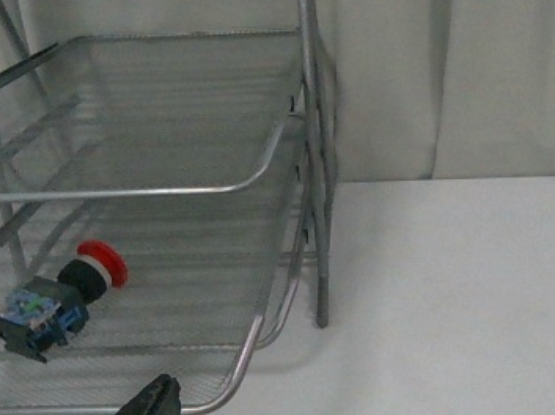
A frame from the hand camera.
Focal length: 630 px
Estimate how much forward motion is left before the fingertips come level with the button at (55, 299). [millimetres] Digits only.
225
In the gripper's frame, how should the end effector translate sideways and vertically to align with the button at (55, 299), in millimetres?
left 190, then down 148
